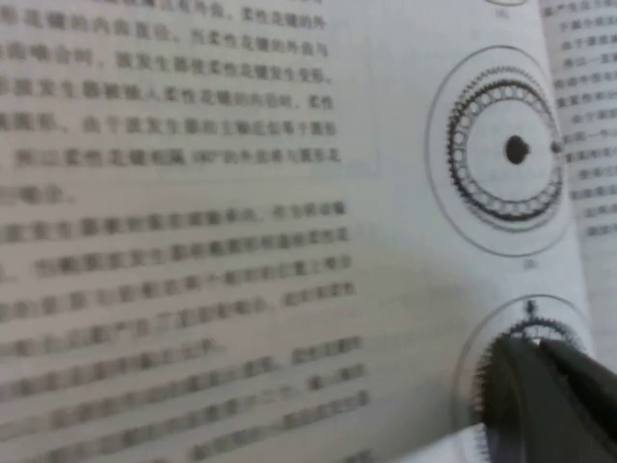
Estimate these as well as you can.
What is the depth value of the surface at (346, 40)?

12.6 cm

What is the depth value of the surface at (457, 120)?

13.7 cm

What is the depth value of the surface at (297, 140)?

11.6 cm

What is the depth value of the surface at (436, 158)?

13.2 cm

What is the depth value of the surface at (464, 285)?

13.1 cm

